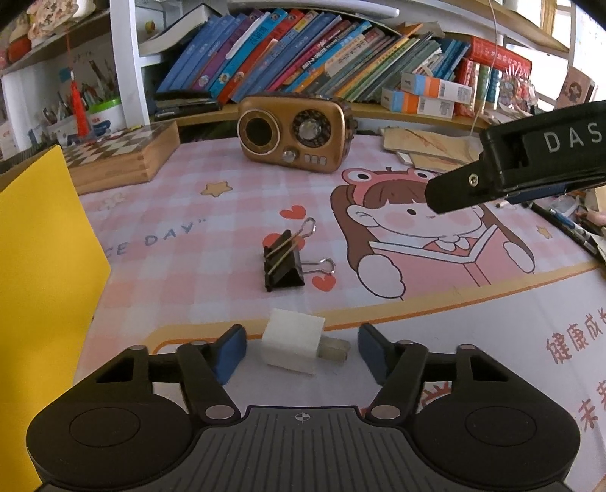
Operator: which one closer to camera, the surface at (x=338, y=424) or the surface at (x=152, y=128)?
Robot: surface at (x=338, y=424)
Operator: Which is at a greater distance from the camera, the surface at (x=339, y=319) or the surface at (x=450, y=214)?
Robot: surface at (x=450, y=214)
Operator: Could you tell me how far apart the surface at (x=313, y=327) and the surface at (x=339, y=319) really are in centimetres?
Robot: 4.0
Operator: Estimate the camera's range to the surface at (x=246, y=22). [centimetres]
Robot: 36.1
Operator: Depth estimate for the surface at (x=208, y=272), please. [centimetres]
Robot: 20.4
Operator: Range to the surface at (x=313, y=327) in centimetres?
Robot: 14.0
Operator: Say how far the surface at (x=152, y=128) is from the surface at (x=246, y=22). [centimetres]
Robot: 25.7
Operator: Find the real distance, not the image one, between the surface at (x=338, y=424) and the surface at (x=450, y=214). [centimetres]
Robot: 27.3
